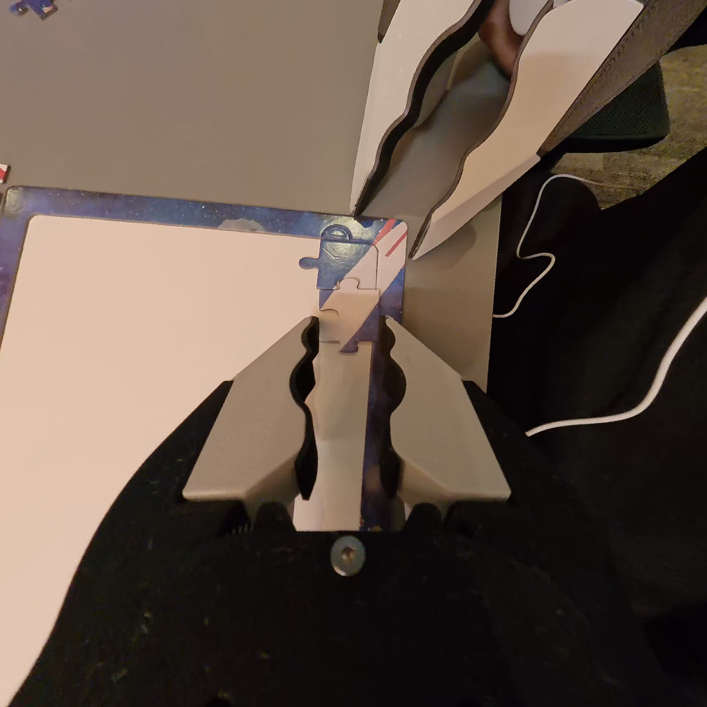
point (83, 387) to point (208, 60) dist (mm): 195
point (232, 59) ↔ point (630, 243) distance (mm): 242
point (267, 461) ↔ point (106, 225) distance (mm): 171
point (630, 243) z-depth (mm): 154
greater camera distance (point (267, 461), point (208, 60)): point (208, 60)
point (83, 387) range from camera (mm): 149
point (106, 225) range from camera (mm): 159
